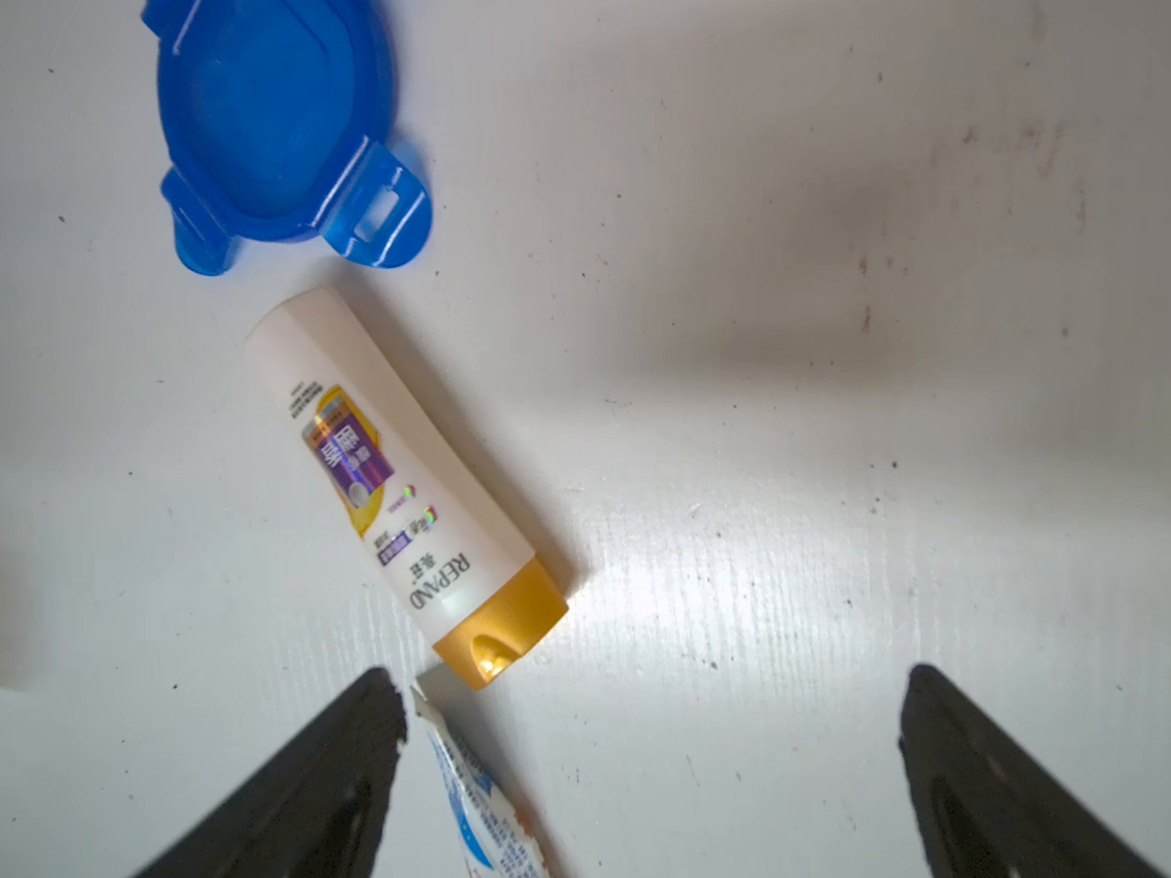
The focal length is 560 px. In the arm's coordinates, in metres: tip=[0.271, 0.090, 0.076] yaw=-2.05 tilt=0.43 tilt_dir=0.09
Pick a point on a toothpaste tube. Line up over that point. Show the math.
Toothpaste tube: at (486, 811)
Going straight down, the gripper lands at: (702, 540)
Error right in the image: about -0.071 m
Error up in the image: about -0.092 m
Image right, in the arm's axes = (cos(yaw), sin(yaw)) = (cos(-2.05), sin(-2.05)) = (-0.461, -0.887)
Image up, in the arm's axes = (-sin(yaw), cos(yaw)) = (0.887, -0.461)
Move = error right * image right + error up * image up = -0.071 * (-0.461, -0.887) + (-0.092) * (0.887, -0.461) = (-0.049, 0.105) m
Goal = tip + move = (0.271, 0.090) + (-0.049, 0.105) = (0.222, 0.195) m
Length of the move = sqrt((-0.049)^2 + 0.105^2) = 0.116 m
Lined up before the move (within 0.02 m)? 0.116 >= 0.02, so no
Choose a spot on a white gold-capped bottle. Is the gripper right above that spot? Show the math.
White gold-capped bottle: at (400, 482)
Going straight down, the gripper lands at: (702, 540)
Error right in the image: about -0.086 m
Error up in the image: about 0.016 m
Image right, in the arm's axes = (cos(yaw), sin(yaw)) = (cos(-2.05), sin(-2.05)) = (-0.461, -0.887)
Image up, in the arm's axes = (-sin(yaw), cos(yaw)) = (0.887, -0.461)
Move = error right * image right + error up * image up = -0.086 * (-0.461, -0.887) + 0.016 * (0.887, -0.461) = (0.054, 0.069) m
Goal = tip + move = (0.271, 0.090) + (0.054, 0.069) = (0.325, 0.159) m
Length of the move = sqrt(0.054^2 + 0.069^2) = 0.088 m
Lined up (within 0.02 m)? 0.088 >= 0.02, so no
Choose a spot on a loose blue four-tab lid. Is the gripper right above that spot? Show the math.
Loose blue four-tab lid: at (269, 80)
Going straight down, the gripper lands at: (702, 540)
Error right in the image: about -0.135 m
Error up in the image: about 0.128 m
Image right, in the arm's axes = (cos(yaw), sin(yaw)) = (cos(-2.05), sin(-2.05)) = (-0.461, -0.887)
Image up, in the arm's axes = (-sin(yaw), cos(yaw)) = (0.887, -0.461)
Move = error right * image right + error up * image up = -0.135 * (-0.461, -0.887) + 0.128 * (0.887, -0.461) = (0.176, 0.061) m
Goal = tip + move = (0.271, 0.090) + (0.176, 0.061) = (0.447, 0.151) m
Length of the move = sqrt(0.176^2 + 0.061^2) = 0.186 m
Lined up (within 0.02 m)? 0.186 >= 0.02, so no
